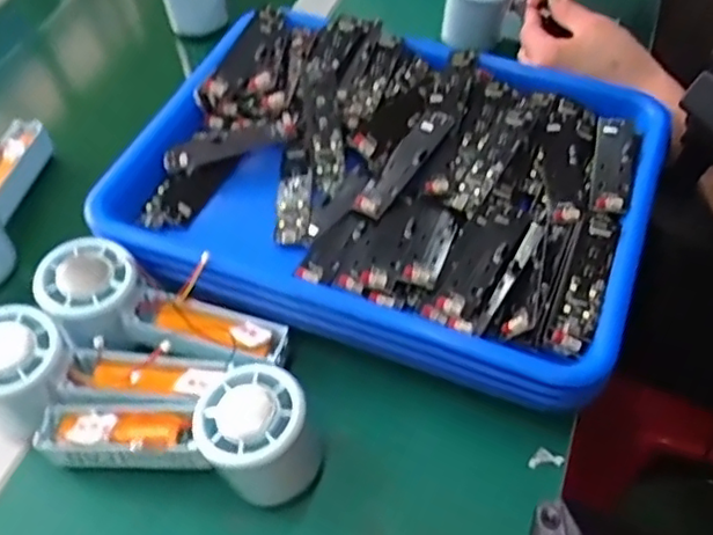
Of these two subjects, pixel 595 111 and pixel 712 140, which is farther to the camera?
pixel 595 111

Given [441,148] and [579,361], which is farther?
[441,148]

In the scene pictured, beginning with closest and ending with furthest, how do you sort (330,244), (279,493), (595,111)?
(279,493) < (330,244) < (595,111)

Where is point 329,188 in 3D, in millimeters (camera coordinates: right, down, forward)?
(-18, -54, 481)

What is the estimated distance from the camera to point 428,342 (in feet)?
1.27

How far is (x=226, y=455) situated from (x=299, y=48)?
31.0 centimetres

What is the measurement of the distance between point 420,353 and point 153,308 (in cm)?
16.4

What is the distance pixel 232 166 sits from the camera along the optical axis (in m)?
0.50

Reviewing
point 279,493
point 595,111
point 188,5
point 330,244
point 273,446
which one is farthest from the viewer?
point 188,5

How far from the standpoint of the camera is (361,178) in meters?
0.48

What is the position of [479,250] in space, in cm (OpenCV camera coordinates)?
(7.5, -1.0, 42.8)

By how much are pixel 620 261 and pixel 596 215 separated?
0.113 feet

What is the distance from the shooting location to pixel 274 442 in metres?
0.35

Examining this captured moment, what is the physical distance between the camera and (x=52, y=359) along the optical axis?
395 millimetres

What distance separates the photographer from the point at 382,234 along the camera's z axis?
45.1 centimetres

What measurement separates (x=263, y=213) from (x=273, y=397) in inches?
5.94

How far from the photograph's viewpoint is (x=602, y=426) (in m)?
0.69

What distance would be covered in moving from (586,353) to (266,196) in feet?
0.77

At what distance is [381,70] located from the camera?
512 mm

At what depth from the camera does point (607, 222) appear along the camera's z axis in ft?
1.42

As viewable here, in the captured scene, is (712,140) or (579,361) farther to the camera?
(712,140)

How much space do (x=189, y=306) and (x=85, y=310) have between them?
59 mm

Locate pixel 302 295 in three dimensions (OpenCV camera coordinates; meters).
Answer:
(-0.031, 0.017, 0.413)
